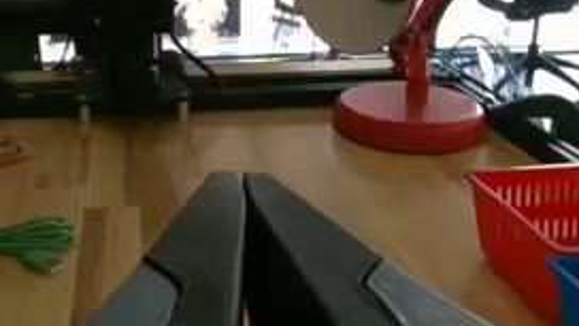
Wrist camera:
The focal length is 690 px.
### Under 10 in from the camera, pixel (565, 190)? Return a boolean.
False

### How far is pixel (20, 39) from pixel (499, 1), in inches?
106.0 in.

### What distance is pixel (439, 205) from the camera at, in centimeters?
58.2 cm.

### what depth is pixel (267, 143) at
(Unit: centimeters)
68.4 cm.

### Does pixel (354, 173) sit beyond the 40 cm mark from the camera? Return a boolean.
True

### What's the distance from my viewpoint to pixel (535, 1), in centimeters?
319.4 cm.

